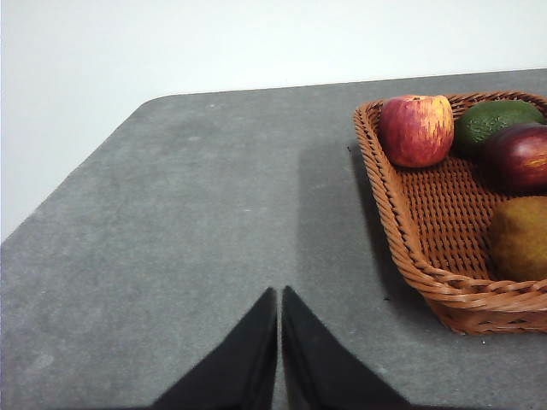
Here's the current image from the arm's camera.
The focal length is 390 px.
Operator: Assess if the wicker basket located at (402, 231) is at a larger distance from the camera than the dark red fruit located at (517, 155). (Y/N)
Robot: N.
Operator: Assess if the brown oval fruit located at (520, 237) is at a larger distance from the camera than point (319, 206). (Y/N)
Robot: N.
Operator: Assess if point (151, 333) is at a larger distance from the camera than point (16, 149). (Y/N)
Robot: N.
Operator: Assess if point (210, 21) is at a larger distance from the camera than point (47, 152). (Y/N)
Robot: N.
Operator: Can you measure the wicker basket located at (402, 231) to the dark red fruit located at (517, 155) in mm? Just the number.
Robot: 153
